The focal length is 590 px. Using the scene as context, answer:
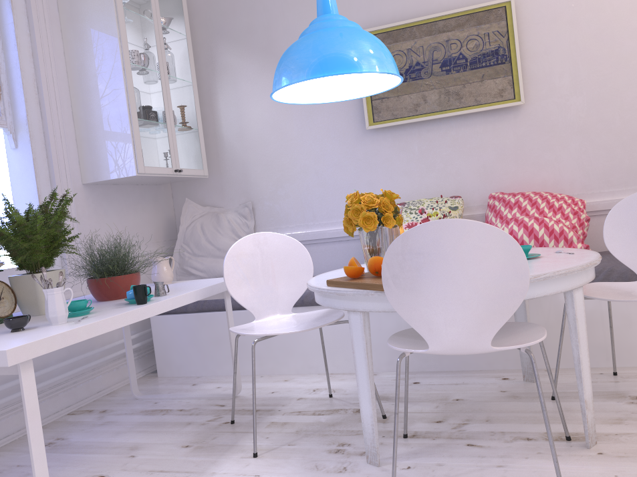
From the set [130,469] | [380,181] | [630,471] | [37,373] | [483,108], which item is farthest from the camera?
[380,181]

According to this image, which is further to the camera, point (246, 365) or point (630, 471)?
point (246, 365)

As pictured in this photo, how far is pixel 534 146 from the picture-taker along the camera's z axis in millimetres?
3571

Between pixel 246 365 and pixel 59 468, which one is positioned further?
pixel 246 365

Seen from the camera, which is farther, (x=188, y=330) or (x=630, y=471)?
(x=188, y=330)

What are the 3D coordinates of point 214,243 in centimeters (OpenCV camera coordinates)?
(-72, 3, 409)

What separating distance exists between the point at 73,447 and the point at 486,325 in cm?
193

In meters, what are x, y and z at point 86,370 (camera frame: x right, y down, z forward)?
(-1.33, 0.76, 3.40)

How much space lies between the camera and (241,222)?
13.8 feet

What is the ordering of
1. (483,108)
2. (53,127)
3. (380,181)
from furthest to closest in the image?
1. (380,181)
2. (483,108)
3. (53,127)

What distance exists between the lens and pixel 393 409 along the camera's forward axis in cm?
262

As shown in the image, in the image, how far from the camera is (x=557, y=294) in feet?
9.51

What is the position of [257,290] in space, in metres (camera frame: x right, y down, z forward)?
(-0.29, 0.24, 2.75)

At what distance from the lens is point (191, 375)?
142 inches

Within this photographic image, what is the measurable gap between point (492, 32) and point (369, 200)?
1.87 meters

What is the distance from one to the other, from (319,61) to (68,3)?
2.00 m

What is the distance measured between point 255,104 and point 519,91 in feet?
5.74

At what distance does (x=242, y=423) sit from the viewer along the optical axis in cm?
266

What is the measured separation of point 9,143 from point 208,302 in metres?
1.41

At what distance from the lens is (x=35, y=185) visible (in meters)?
3.23

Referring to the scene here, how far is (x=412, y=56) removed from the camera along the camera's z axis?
12.1 feet

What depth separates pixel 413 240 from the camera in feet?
5.79

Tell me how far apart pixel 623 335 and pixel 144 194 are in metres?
3.04
